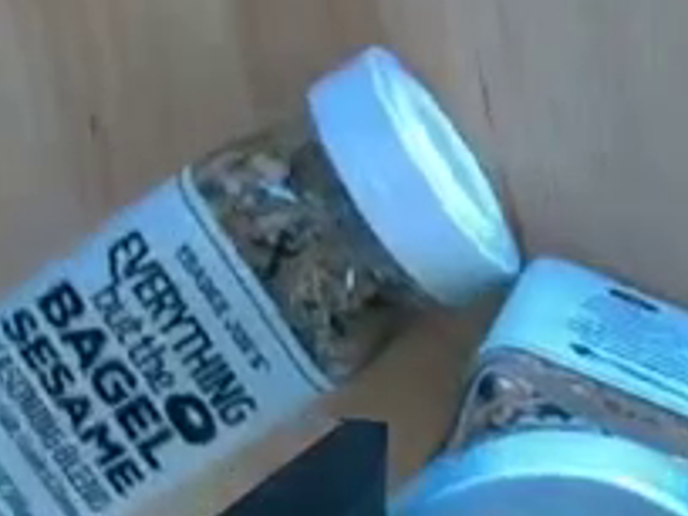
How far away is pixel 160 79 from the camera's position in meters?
0.216

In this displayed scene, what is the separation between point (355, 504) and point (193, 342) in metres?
0.094

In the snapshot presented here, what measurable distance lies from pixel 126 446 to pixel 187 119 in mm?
67

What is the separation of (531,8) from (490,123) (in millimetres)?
22

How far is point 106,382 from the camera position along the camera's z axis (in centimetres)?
18.0

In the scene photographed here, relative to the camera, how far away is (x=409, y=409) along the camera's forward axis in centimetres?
21.6

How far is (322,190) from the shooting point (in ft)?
0.574

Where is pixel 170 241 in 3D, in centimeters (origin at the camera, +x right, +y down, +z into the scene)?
(-2.6, -0.3, 17.5)

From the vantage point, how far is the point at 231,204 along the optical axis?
0.175 m

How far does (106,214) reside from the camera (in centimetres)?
22.2

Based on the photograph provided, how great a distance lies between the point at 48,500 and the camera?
187mm

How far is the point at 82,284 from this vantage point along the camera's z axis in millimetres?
178

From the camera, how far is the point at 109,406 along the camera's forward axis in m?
0.181

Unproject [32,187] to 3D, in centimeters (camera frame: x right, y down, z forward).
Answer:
(-6.1, -1.4, 22.5)

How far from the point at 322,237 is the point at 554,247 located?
2.10 inches

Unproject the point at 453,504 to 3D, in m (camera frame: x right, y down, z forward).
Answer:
(0.011, 0.024, 0.104)
